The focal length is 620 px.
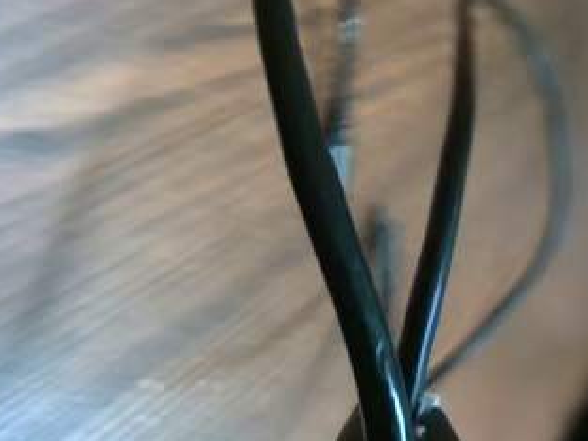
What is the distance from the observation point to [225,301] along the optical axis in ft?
0.615

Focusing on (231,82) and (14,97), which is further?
(231,82)

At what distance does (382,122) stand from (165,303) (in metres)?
0.099

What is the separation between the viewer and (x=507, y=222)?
0.983 feet

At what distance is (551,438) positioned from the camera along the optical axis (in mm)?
404

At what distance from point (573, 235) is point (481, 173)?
5.17 inches

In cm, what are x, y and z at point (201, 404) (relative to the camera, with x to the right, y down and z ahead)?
(-2.6, 5.4, 18.9)

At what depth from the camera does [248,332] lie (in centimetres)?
19.6

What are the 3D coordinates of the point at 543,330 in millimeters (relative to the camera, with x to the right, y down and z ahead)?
(153, 68, 357)

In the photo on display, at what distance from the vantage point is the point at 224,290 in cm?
18.6

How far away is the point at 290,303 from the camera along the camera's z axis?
0.206 m

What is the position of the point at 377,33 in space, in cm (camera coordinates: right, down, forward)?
(2.9, -6.4, 20.8)

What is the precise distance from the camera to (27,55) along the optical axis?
0.139 m

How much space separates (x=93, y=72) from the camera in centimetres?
14.9

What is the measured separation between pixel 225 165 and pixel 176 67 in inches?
1.18

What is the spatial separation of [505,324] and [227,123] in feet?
0.697

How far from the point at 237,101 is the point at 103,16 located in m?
0.041

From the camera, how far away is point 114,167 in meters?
0.157

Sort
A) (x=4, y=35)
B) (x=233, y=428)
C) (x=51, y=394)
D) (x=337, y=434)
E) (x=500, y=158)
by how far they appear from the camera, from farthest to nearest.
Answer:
(x=500, y=158)
(x=337, y=434)
(x=233, y=428)
(x=51, y=394)
(x=4, y=35)

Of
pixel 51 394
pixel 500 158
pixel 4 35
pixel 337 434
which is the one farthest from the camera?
pixel 500 158

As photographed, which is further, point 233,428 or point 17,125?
point 233,428

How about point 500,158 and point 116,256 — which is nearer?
point 116,256

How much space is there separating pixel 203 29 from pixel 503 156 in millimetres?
172
